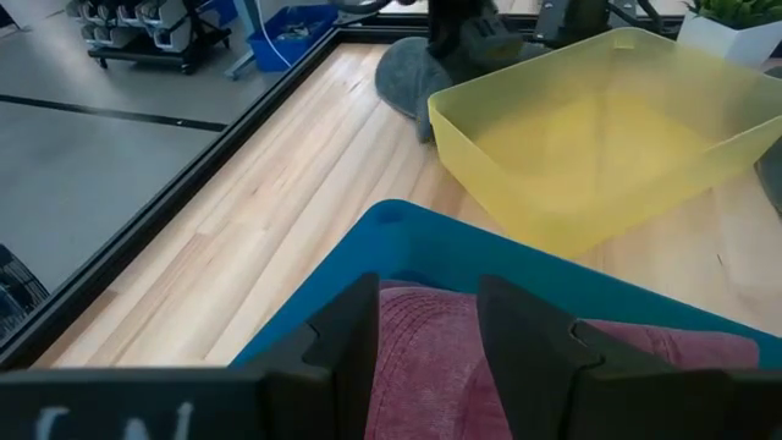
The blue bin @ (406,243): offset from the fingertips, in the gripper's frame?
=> Left 0.2 cm; down 6.2 cm; forward 18.6 cm
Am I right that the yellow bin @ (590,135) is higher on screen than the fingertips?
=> Yes
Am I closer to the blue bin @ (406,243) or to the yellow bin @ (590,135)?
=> The blue bin
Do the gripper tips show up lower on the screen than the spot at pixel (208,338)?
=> No
